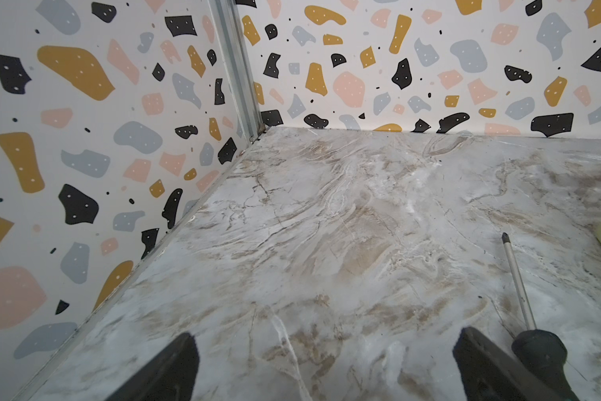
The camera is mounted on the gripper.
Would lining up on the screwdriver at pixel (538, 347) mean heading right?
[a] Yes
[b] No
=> a
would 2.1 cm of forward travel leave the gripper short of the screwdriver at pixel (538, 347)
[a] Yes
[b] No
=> a
